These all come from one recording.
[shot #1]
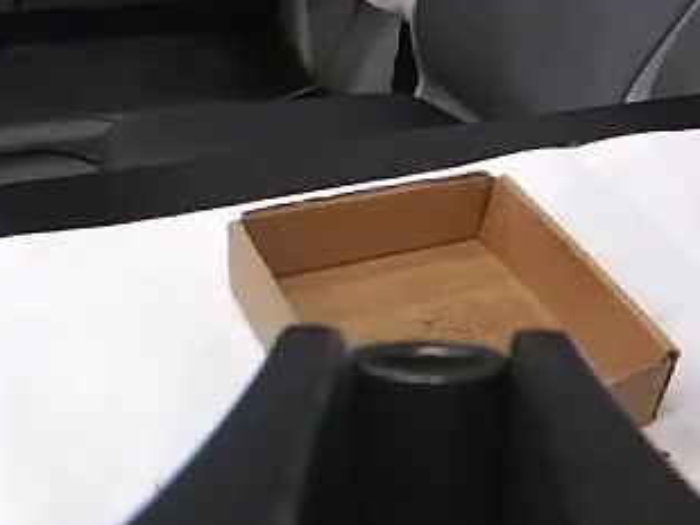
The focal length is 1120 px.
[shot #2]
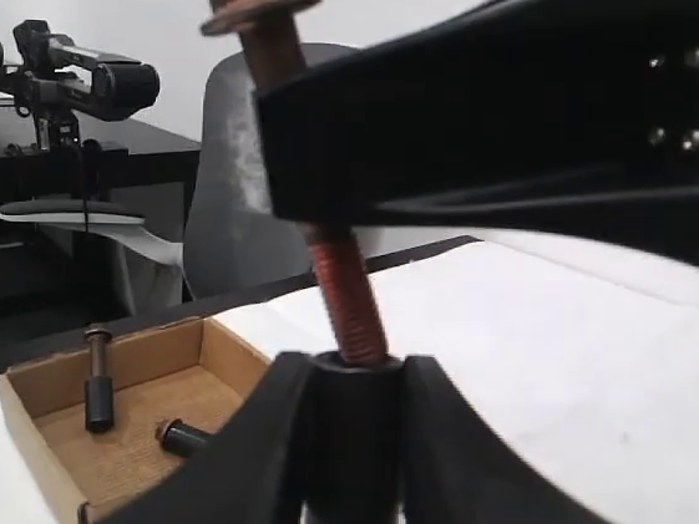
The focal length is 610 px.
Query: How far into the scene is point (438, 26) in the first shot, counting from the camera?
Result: Approx. 50.8 in.
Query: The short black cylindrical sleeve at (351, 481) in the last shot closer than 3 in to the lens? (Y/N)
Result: N.
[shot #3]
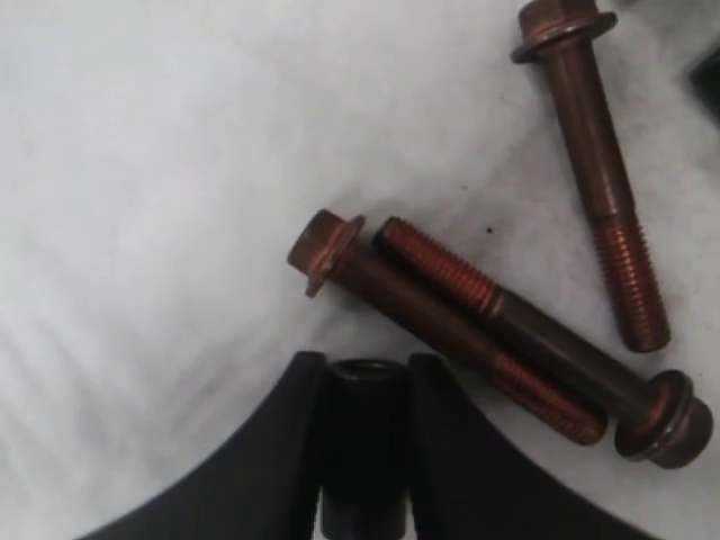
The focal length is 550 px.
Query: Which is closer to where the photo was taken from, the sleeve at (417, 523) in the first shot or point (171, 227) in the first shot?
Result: The sleeve at (417, 523) in the first shot.
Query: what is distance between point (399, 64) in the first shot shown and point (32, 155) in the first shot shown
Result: Approx. 27.5 in.
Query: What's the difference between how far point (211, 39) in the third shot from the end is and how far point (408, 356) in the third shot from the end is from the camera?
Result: Approx. 87.1 in.
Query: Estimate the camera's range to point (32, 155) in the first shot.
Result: Approx. 75.3 in.
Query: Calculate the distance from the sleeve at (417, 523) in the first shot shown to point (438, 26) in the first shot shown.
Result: Approx. 48.2 in.
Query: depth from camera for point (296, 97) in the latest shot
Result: Approx. 4.8 in.
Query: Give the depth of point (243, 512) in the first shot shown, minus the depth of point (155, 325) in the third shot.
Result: -1.6 in.
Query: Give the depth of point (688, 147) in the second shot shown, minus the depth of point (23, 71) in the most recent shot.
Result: -1.5 in.
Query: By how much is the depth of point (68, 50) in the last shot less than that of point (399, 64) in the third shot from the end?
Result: 56.8 in.
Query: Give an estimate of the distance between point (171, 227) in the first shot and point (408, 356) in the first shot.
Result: Approx. 19.3 in.
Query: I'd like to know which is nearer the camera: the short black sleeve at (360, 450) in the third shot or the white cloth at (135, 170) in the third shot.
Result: The short black sleeve.
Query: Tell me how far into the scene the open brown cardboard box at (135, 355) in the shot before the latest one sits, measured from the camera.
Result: Approx. 18.6 in.
